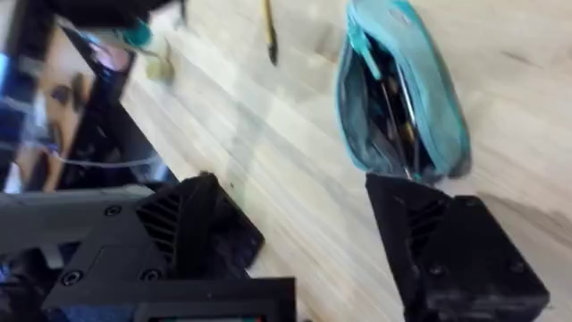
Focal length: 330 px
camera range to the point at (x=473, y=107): 36 centimetres.
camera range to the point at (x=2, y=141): 166 centimetres.
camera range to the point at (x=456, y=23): 38 centimetres.
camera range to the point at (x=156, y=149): 77 centimetres.
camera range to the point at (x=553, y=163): 31 centimetres.
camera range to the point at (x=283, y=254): 50 centimetres.
